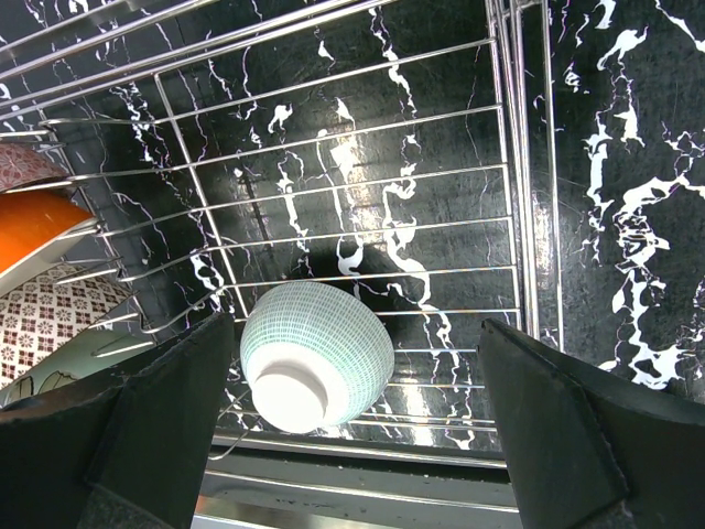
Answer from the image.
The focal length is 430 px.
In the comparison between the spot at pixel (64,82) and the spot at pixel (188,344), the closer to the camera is the spot at pixel (188,344).
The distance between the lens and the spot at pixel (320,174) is 0.285 m.
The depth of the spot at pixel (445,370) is 0.329 m.
